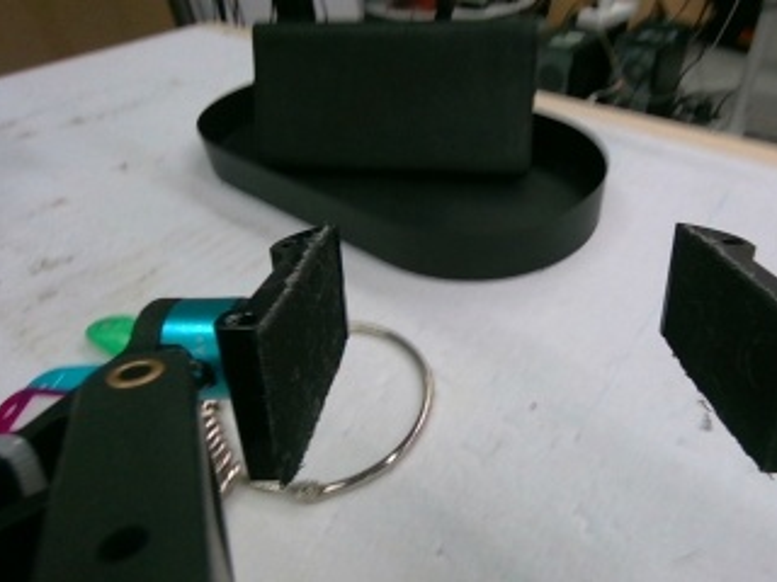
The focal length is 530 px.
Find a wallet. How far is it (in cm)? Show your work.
Location: (387, 95)
Endpoints: (256, 95), (532, 95)
Size in the image = 532 - 256 = 276 px
True size ≈ 18.3 cm
Distance = focal length * true size / size in the image = 530 * 18.3 / 276 = 35.1 cm
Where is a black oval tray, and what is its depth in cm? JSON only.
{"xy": [450, 238], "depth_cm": 25.1}
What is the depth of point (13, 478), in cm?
6.5
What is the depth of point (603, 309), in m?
0.249
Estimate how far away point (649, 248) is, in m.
0.284
